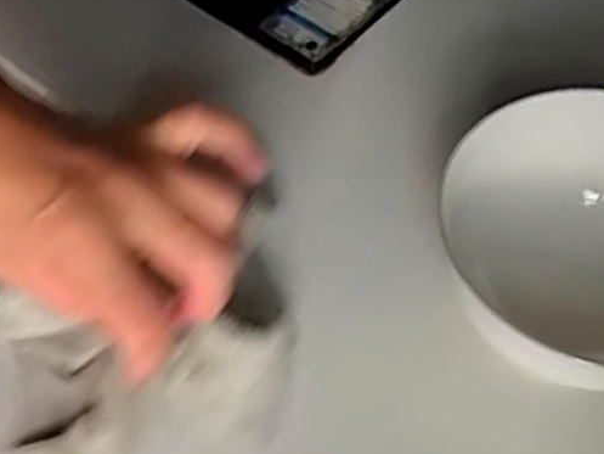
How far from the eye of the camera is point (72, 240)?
28.7 centimetres

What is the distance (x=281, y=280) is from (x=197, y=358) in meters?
0.07

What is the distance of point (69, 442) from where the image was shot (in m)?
0.33

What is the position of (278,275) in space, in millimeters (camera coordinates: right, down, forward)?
(-11, 22, 392)

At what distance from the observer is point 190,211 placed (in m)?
0.31

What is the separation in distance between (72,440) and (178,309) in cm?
7.1

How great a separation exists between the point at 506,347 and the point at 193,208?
131 mm

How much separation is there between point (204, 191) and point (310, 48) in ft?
0.62

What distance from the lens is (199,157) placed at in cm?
32.6

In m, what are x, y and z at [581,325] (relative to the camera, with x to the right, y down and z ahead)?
(0.110, 0.040, 0.355)

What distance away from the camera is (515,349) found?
1.100 ft

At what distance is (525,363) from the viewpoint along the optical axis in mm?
342

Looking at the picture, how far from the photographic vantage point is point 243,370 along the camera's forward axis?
348mm

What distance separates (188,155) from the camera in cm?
32.6

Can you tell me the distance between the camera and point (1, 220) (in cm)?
28.9

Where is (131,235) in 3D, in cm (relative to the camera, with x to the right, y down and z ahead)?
(-6.0, 0.3, 30.1)
